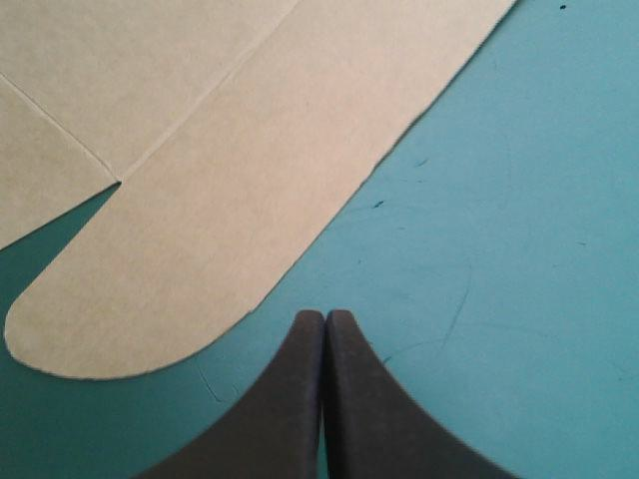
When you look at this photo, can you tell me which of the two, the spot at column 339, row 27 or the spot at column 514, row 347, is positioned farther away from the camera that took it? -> the spot at column 339, row 27
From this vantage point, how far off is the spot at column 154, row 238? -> roughly 25.2 cm
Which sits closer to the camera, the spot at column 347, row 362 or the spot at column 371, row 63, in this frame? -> the spot at column 347, row 362
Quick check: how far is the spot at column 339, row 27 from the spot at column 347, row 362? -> roughly 23.4 cm
